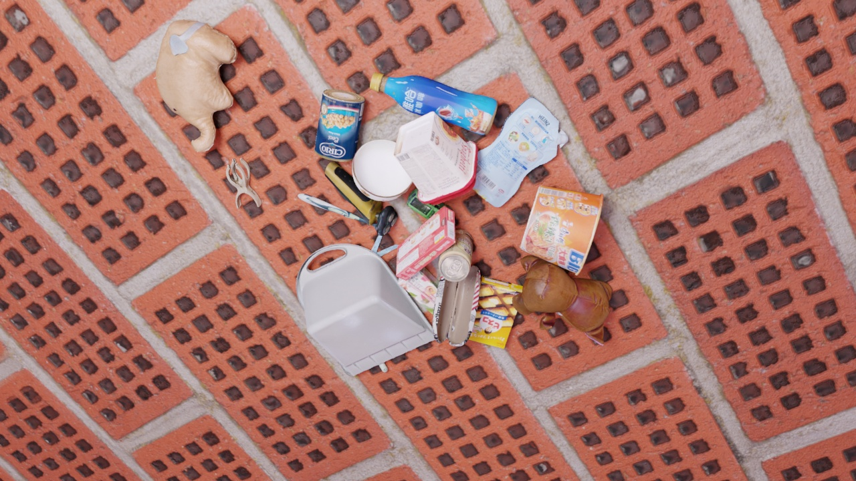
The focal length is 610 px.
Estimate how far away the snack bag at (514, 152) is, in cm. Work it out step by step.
Endpoints: (476, 192), (553, 115)
True span ≈ 19.4 cm
Span in pixels = sqrt((553 - 476)^2 + (192 - 115)^2) = 109 px
Distance from the camera = focal length * true span / span in pixels = 610 * 19.4 / 109 = 108.6 cm
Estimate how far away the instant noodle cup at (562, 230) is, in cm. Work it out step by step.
Endpoints: (600, 194), (575, 274)
True span ≈ 14.8 cm
Span in pixels = sqrt((600 - 575)^2 + (274 - 194)^2) = 84 px
Distance from the camera = focal length * true span / span in pixels = 610 * 14.8 / 84 = 107.5 cm
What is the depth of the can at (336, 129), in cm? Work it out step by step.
Endpoints: (344, 90), (333, 160)
True span ≈ 12.5 cm
Span in pixels = sqrt((344 - 333)^2 + (160 - 90)^2) = 71 px
Distance from the camera = focal length * true span / span in pixels = 610 * 12.5 / 71 = 107.4 cm
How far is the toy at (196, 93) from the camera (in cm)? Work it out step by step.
Endpoints: (205, 23), (194, 149)
True span ≈ 22.5 cm
Span in pixels = sqrt((205 - 194)^2 + (149 - 23)^2) = 126 px
Distance from the camera = focal length * true span / span in pixels = 610 * 22.5 / 126 = 108.9 cm
